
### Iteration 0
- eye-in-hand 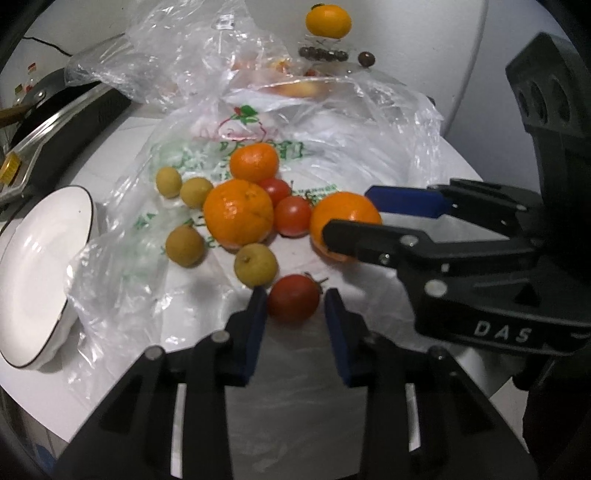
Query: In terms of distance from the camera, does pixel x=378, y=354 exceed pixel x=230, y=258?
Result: No
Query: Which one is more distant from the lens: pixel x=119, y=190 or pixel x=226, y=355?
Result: Pixel x=119, y=190
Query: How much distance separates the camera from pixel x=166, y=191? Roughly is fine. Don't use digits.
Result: Sixteen centimetres

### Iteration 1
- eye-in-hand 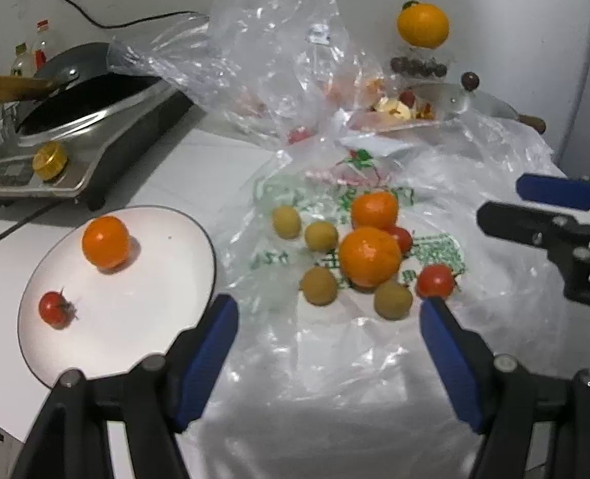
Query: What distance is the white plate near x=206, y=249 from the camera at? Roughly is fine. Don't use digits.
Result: Twenty-two centimetres
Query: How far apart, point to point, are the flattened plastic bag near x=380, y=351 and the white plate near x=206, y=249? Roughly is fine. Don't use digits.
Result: Fourteen centimetres
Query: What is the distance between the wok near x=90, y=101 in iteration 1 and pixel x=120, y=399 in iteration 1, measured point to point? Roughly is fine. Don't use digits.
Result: Forty-four centimetres
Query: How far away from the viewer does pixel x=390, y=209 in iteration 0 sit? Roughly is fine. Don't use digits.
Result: Fourteen centimetres
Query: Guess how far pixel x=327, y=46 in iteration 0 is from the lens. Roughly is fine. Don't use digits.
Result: Thirty-six centimetres
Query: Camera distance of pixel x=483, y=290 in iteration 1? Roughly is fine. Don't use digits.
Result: Twenty-two centimetres
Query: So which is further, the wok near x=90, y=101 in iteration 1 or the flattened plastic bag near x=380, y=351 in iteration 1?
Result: The wok
